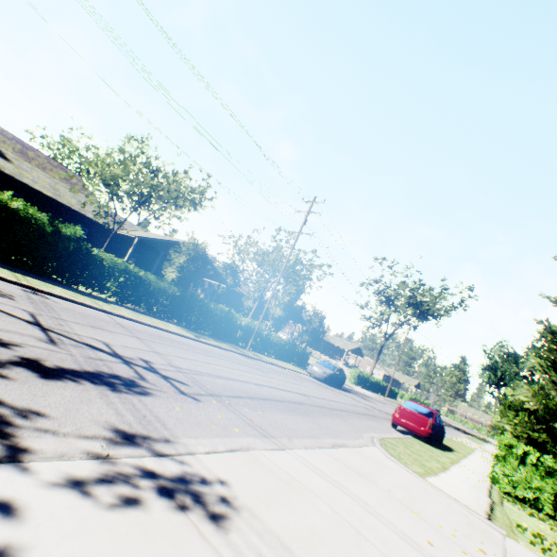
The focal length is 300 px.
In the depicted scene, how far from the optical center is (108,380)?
16.3 feet

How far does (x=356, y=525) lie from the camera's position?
3834 millimetres

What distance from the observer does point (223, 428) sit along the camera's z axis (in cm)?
517

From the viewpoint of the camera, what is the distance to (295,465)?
486 cm

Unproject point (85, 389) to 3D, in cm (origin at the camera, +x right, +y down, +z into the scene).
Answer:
(-275, 158, 429)

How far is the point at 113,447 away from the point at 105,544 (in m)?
1.29

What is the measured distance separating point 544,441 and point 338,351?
68937 mm

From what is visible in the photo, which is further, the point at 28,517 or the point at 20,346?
the point at 20,346

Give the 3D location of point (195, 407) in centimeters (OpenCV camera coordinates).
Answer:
(-153, 238, 558)

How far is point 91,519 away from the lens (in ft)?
7.27

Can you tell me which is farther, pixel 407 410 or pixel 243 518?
pixel 407 410

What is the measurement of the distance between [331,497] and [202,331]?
17783mm

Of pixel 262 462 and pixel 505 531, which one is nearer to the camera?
pixel 262 462

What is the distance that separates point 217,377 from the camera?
350 inches

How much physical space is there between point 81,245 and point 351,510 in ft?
46.7

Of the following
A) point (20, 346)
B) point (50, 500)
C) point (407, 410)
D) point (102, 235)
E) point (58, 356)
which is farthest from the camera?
point (102, 235)

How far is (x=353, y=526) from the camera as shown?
3.78 m

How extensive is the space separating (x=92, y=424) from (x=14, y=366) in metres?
1.55

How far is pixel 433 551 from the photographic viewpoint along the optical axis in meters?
4.13

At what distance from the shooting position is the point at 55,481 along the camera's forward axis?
7.95 ft

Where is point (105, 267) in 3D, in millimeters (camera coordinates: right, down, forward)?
(-8280, -515, 14334)

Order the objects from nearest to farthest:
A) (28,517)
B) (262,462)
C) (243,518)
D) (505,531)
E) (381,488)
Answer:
(28,517) → (243,518) → (262,462) → (381,488) → (505,531)

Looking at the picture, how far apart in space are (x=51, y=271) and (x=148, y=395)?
1067 cm
